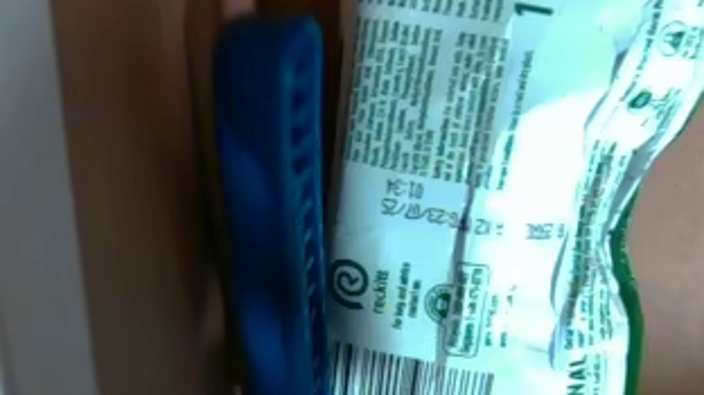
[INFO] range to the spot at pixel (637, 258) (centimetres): 13.6
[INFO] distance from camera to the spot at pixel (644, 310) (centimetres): 13.8
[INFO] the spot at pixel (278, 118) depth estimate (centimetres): 8.9
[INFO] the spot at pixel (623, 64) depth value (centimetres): 9.3
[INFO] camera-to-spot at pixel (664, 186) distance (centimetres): 13.1
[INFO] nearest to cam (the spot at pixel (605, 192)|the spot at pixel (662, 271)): spot at pixel (605, 192)
